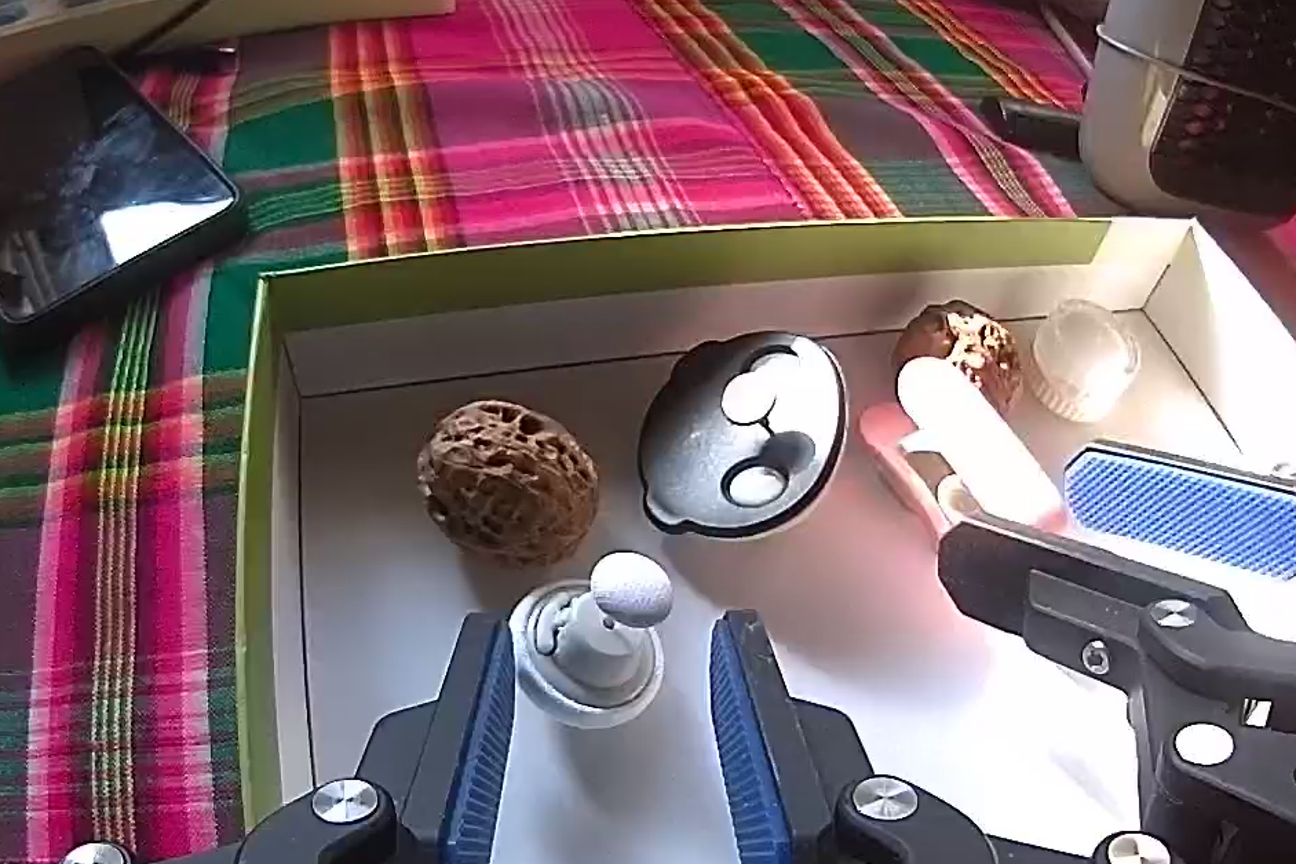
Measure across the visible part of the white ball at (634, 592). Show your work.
Physical size ~ 1.2 cm
Edge pixels: (604, 557), (660, 622)
Size in pixels = sqrt((660 - 604)**2 + (622 - 557)**2) = 86 px
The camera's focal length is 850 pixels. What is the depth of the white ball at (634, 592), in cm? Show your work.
Depth = focal length * physical size / size in pixels = 850 * 1.2 / 86 = 11.9 cm
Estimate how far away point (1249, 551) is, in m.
0.12
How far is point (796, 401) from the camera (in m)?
0.16
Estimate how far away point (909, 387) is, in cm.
15.6
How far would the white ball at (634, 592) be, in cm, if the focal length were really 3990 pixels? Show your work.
Depth = focal length * physical size / size in pixels = 3990 * 1.2 / 86 = 55.7 cm
